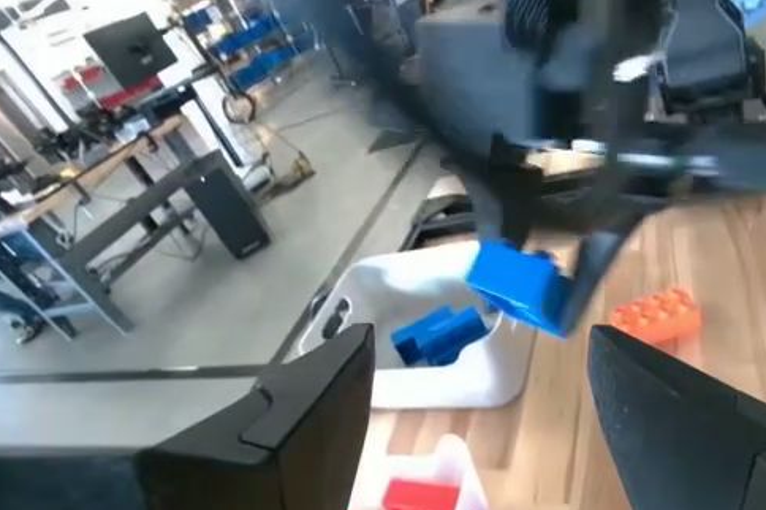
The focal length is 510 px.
Quick check: is the blue block near (515, 279) less than 7 cm wide? Answer in JSON.
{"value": true}
In the picture, is the orange block near (659, 319) further left or further right than the blue block near (515, 279)? Answer in JSON.
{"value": "right"}
Is the orange block near (659, 319) at a larger or smaller distance from the camera than the blue block near (515, 279)? Say farther or closer. Answer in JSON.
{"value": "farther"}
